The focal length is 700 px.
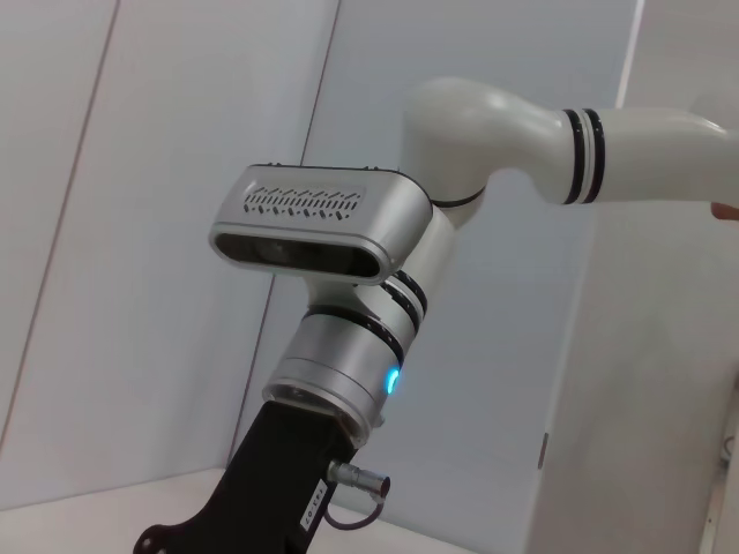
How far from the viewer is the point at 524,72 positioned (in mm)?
841

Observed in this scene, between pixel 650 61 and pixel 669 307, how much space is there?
23.28 inches

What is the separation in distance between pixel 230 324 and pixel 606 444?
3.089 feet

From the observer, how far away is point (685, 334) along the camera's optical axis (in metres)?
1.452

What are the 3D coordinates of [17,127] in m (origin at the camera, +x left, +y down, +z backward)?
(0.264, -0.117, -0.545)

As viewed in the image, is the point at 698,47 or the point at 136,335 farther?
the point at 698,47

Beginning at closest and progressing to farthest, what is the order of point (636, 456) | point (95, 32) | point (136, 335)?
point (95, 32) → point (136, 335) → point (636, 456)

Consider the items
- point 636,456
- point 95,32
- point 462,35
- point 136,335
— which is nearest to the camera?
point 95,32

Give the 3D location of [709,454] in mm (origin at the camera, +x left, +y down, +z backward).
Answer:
(-688, 345, -1406)

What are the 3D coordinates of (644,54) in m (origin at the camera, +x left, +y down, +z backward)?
(-0.658, -0.525, -1.652)

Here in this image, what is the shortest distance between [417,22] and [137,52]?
1.295 ft

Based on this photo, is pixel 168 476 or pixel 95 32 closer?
pixel 95 32

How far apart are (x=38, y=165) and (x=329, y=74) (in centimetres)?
46.2

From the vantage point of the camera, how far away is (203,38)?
2.368 ft

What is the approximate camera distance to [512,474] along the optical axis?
2.645 feet

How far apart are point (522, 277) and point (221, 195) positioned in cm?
35.9

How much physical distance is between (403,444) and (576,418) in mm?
762

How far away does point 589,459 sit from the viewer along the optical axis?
1.473 metres

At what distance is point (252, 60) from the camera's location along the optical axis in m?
0.803

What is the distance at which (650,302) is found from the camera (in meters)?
1.482

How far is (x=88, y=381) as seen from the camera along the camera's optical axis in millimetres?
664

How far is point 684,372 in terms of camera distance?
1.442 meters

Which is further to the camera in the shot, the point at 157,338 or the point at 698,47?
the point at 698,47
